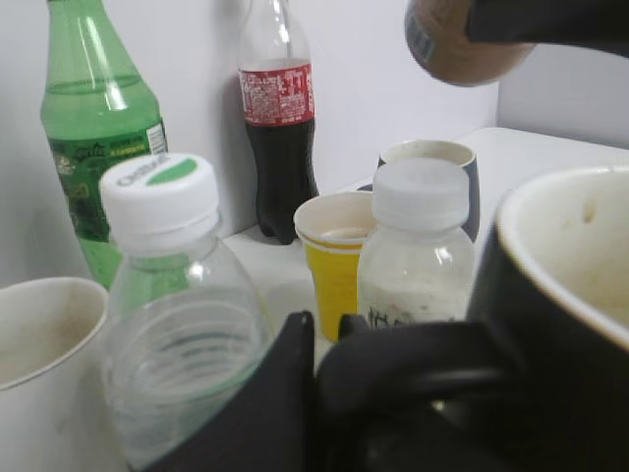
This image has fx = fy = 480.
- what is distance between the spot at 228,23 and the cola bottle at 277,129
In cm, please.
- 9.5 centimetres
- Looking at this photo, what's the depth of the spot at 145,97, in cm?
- 26.3 centimetres
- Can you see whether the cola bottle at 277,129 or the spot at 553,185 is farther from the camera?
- the cola bottle at 277,129
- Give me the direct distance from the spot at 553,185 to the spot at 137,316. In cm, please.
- 11.8 centimetres
